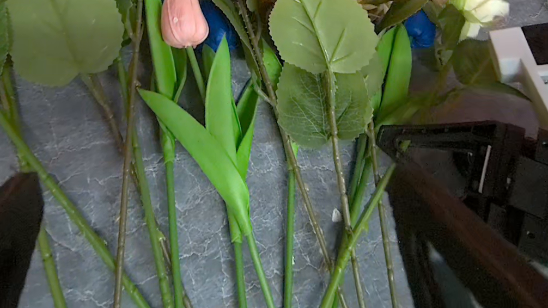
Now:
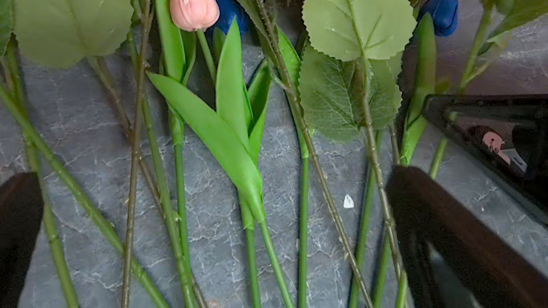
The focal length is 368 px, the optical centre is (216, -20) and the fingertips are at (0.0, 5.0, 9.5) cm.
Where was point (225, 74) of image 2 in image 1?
[214, 90]
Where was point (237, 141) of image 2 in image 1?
[225, 156]
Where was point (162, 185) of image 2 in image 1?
[152, 202]
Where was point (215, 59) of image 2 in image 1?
[204, 75]
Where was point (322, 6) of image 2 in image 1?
[287, 23]
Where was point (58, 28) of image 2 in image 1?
[52, 47]
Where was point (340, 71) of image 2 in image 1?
[317, 80]
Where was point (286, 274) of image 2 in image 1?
[275, 289]
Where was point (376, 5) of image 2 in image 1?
[337, 22]
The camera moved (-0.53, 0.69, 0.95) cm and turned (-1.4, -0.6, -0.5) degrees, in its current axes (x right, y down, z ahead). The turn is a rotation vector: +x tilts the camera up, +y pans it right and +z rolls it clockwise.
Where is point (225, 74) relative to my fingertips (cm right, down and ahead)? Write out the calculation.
Match in image 1: (214, 90)
Lens distortion: small
Without the rotation = (214, 90) rotated by (1.4, 0.6, 0.5) degrees = (217, 80)
Parallax in x = 217 - 225 = -8 px, too small to triangulate
Depth ≈ 24.8 cm
Right of the camera ≈ 0.6 cm
Down from the camera ≈ 6.0 cm
Offset = (right, down, depth) - fingertips = (0.6, 6.0, 24.8) - (0.0, 5.0, 9.5) = (0.6, 1.0, 15.3) cm
Would closing now pinch that exact spot? no
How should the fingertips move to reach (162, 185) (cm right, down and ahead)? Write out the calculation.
Match in image 1: (152, 202)
Lens distortion: small
Without the rotation = (152, 202) rotated by (1.4, 0.6, 0.5) degrees = (155, 189)
Parallax in x = 155 - 162 = -7 px, too small to triangulate
Depth ≈ 22.4 cm
Right of the camera ≈ -3.3 cm
Down from the camera ≈ 11.7 cm
Offset = (right, down, depth) - fingertips = (-3.3, 11.7, 22.4) - (0.0, 5.0, 9.5) = (-3.3, 6.7, 12.9) cm
Would closing now pinch that exact spot? no
